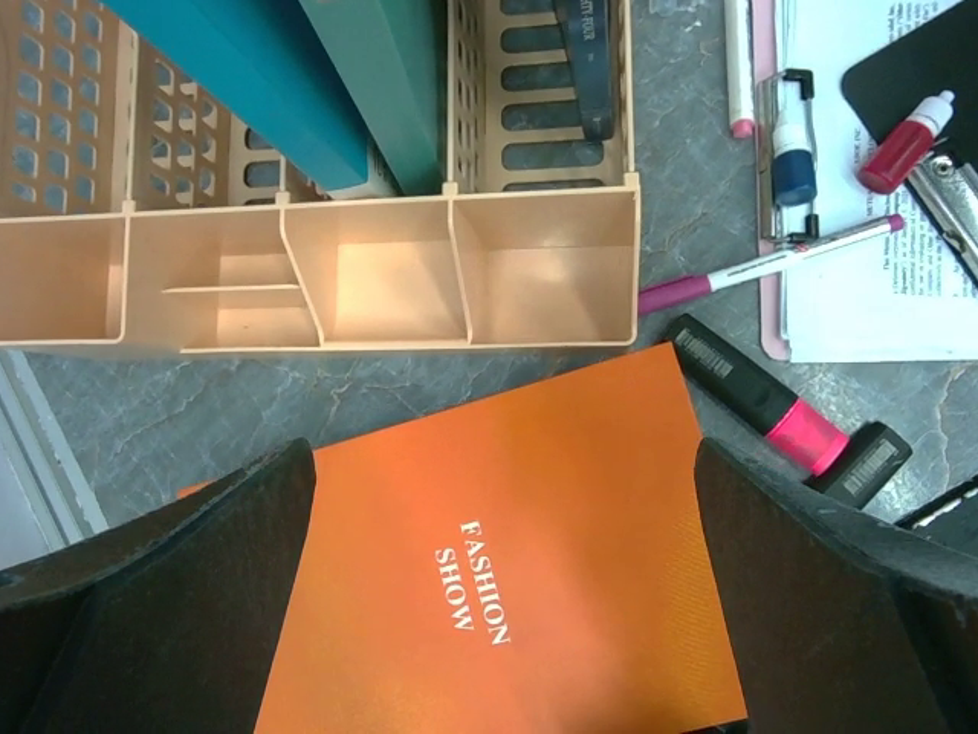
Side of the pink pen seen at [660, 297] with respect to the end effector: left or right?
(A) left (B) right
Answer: B
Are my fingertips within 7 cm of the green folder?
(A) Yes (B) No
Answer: B
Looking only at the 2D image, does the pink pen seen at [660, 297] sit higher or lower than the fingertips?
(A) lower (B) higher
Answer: B
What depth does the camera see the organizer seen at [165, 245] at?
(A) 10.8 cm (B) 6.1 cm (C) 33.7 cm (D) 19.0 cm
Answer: C
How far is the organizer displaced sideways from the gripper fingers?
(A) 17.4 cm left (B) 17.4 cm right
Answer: A
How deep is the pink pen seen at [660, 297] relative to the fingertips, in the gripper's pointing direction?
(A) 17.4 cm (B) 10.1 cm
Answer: A
